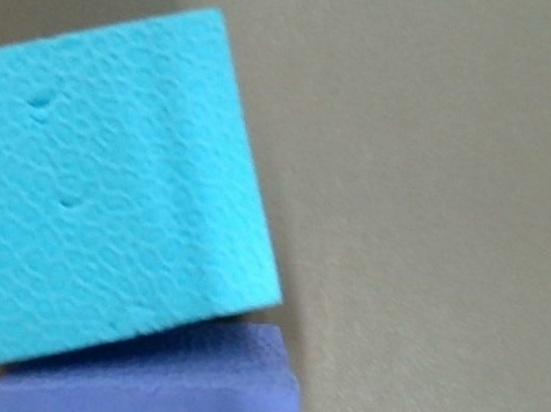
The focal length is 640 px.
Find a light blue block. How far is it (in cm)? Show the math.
Location: (108, 221)
Edges: (68, 35), (132, 336)
Apparent size = √((132 − 68)² + (336 − 35)²) = 308 px
Real size ≈ 5.8 cm
Distance from the camera = focal length × real size ÷ apparent size = 640 × 5.8 ÷ 308 = 12.1 cm
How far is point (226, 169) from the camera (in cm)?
12.1
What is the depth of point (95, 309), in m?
0.117
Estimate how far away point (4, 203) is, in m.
0.119
